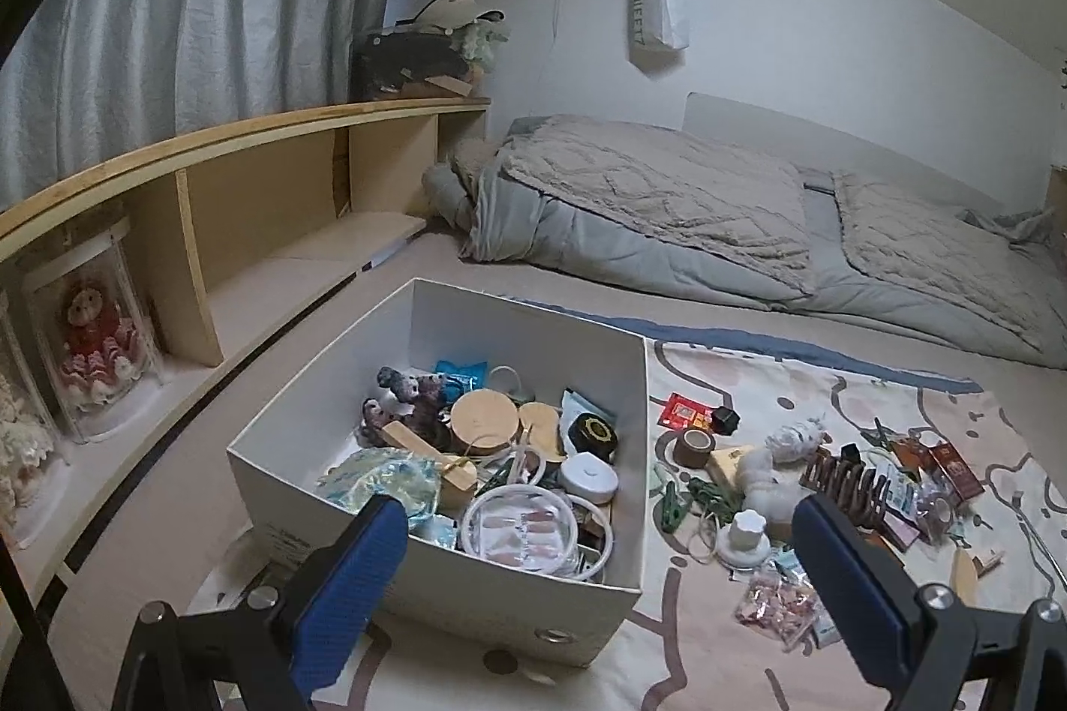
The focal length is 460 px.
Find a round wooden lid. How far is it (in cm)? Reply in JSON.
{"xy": [481, 417], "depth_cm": 42.5}
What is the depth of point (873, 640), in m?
0.062
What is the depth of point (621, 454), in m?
0.413
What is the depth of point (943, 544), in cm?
37.3
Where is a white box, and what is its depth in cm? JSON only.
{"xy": [293, 441], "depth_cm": 29.1}
